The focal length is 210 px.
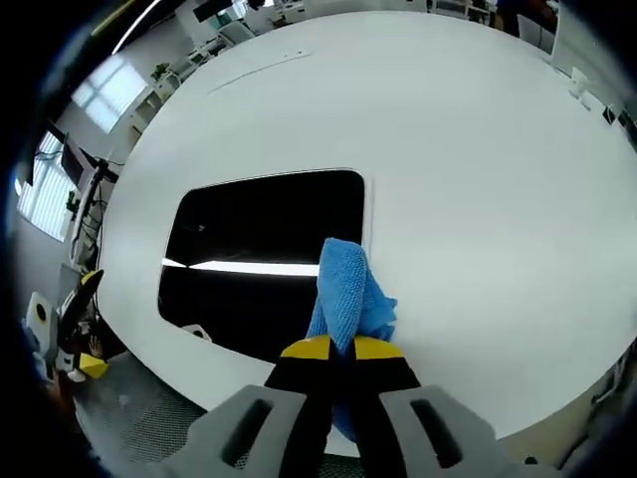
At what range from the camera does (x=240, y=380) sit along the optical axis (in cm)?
13.5

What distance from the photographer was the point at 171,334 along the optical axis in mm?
165

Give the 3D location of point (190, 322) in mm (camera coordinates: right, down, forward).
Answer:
(-134, 77, 157)

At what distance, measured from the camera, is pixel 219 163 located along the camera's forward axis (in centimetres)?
22.6

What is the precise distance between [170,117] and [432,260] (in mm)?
747

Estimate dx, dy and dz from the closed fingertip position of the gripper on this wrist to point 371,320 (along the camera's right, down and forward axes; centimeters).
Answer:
(1.0, -1.5, -2.6)

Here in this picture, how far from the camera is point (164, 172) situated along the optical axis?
27.6 cm

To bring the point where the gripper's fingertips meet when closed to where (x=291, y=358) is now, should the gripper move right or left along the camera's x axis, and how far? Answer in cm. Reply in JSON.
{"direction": "left", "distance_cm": 2.8}

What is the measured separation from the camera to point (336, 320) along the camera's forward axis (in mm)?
96

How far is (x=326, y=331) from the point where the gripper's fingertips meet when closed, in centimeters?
3.1

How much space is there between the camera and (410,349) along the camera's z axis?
0.386 feet

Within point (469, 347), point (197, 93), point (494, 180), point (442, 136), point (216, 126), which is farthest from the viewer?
point (197, 93)

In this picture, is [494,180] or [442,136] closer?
[494,180]

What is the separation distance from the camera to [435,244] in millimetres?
135

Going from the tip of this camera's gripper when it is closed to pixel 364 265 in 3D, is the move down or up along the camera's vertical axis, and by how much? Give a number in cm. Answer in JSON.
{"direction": "up", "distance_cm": 4.3}

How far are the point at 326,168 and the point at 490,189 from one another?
14.7 centimetres

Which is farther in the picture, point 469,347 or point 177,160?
point 177,160

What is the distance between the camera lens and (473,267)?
0.405 feet

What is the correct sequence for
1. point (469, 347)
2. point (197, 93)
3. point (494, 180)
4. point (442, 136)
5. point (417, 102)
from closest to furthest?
point (469, 347) → point (494, 180) → point (442, 136) → point (417, 102) → point (197, 93)

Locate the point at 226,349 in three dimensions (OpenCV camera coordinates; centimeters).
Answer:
(-8.5, 8.8, 14.1)

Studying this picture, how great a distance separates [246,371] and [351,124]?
0.250 m

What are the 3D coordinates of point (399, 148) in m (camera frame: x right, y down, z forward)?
(0.062, -0.084, 0.168)

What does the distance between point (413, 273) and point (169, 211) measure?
0.303 m

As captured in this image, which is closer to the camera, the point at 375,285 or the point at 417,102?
the point at 375,285

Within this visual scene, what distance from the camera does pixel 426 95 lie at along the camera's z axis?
0.620 ft

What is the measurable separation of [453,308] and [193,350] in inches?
9.01
